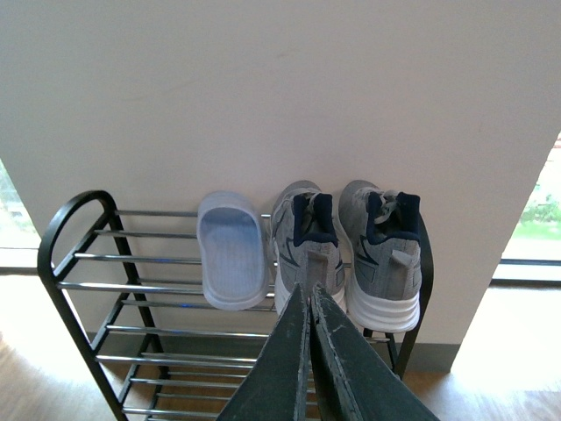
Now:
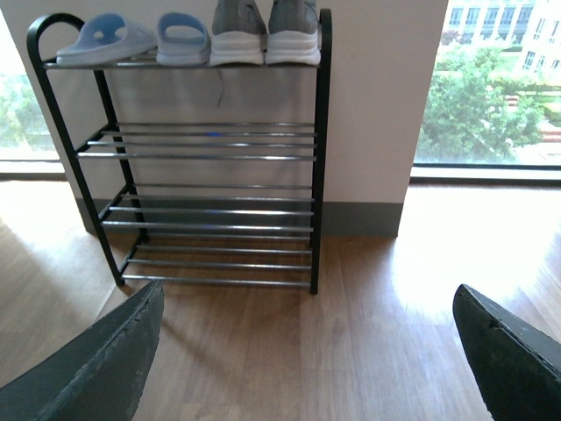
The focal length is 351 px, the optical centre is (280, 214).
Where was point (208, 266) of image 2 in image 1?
hidden
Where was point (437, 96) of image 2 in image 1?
hidden
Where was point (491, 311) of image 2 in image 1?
on the gripper
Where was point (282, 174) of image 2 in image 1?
hidden
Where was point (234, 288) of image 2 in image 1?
hidden
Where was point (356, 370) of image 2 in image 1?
hidden
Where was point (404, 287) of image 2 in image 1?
hidden
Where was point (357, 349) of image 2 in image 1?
hidden
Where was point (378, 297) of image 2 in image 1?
hidden
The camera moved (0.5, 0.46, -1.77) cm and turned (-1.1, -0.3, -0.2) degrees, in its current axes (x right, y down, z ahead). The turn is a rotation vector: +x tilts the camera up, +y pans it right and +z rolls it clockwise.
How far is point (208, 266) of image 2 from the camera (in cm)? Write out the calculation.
Match in image 1: hidden, so can't triangulate
Depth ≈ 87.6 cm
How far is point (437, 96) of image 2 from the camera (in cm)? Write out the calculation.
Match in image 1: hidden, so can't triangulate
Depth ≈ 117.0 cm
